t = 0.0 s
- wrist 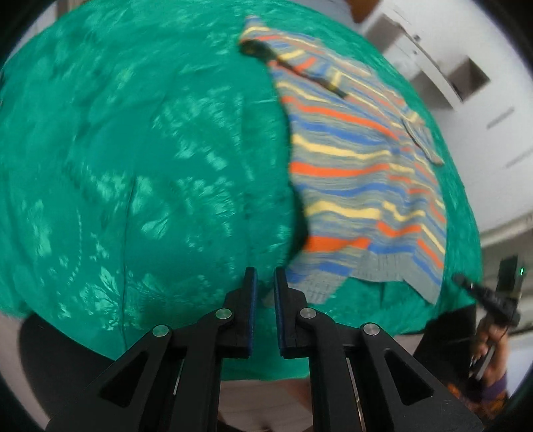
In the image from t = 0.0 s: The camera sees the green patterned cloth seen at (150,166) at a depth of 4.7 inches.
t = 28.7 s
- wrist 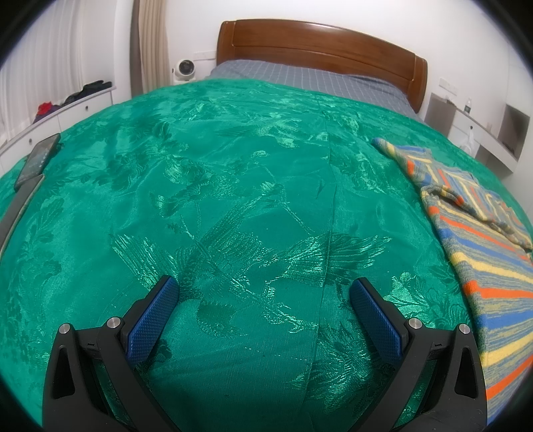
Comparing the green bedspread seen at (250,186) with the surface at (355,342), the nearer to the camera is the surface at (355,342).
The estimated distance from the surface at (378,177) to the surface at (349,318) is 5.8 inches.
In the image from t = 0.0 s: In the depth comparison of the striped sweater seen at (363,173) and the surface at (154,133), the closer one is the surface at (154,133).
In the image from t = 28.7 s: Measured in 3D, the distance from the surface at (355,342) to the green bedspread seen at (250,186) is 4.7 inches.
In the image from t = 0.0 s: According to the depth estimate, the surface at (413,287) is 7.5 inches from the camera.
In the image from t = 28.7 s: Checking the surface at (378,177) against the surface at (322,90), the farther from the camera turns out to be the surface at (322,90).
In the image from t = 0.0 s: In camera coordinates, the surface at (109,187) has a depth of 4.2 inches.
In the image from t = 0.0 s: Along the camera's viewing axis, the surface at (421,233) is 7.8 inches out.
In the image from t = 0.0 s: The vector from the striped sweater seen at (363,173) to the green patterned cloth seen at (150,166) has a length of 7.4 inches.
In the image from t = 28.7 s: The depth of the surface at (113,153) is 7.4 inches.
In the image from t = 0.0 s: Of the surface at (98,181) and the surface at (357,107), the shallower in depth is the surface at (98,181).
